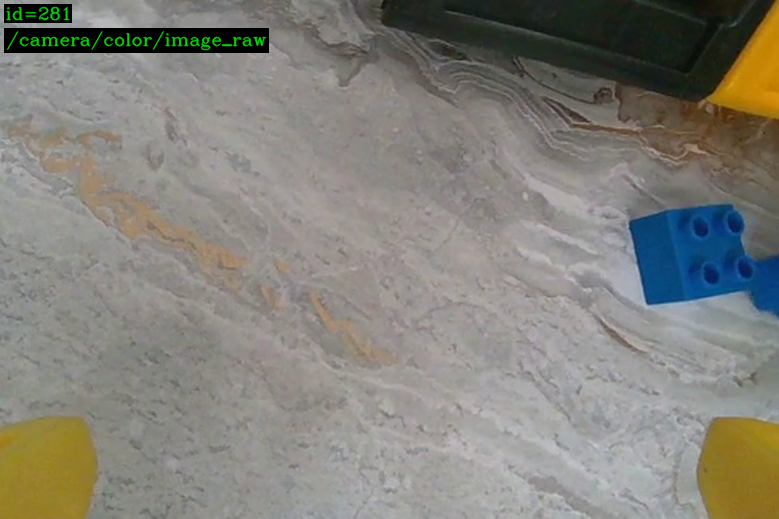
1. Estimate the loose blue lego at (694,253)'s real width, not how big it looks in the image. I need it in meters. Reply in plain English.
For the loose blue lego at (694,253), the width is 0.035m.
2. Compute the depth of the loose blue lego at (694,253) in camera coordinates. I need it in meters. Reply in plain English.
The depth of the loose blue lego at (694,253) is 0.206m.
